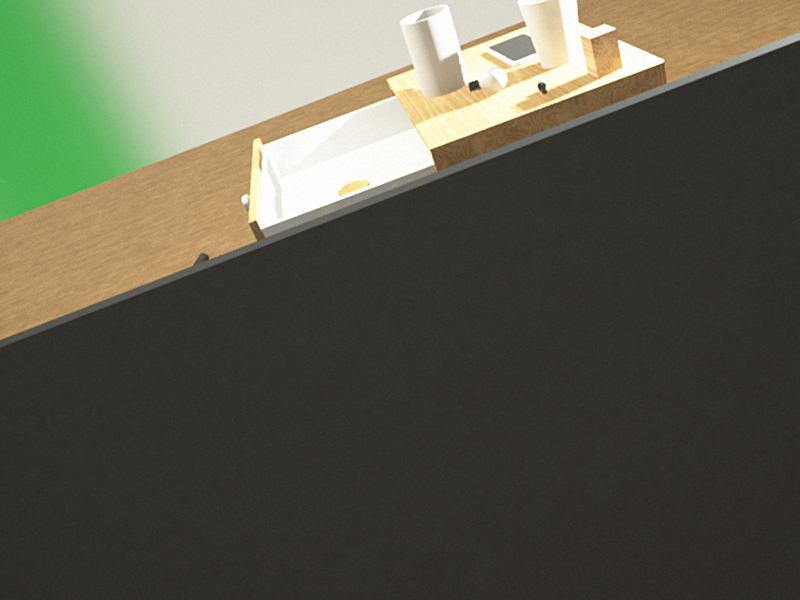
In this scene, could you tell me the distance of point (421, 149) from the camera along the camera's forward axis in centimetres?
129.8

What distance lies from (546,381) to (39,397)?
57.7 cm

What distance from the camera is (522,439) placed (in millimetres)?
987

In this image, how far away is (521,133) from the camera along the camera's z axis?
1.022 metres

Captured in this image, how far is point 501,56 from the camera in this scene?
1.245 metres

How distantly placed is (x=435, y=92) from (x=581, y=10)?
15.764 feet

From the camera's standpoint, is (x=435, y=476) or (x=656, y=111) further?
(x=435, y=476)

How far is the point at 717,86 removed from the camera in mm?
817

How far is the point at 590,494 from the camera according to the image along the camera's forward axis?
105.2cm

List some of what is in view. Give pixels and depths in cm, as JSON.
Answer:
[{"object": "block", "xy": [601, 51], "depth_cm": 102.0}, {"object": "mug", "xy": [435, 51], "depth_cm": 116.0}]

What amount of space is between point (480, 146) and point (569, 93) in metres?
0.135

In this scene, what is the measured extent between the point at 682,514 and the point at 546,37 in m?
0.699

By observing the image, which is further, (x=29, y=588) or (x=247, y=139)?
(x=247, y=139)

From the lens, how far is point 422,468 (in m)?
0.980

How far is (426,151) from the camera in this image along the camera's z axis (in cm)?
128.2

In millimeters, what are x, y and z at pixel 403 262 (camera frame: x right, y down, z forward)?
(4, -41, 846)

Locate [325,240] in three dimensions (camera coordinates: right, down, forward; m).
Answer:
(-0.078, -0.062, 0.818)

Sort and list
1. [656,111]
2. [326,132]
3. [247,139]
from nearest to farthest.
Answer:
[656,111], [326,132], [247,139]
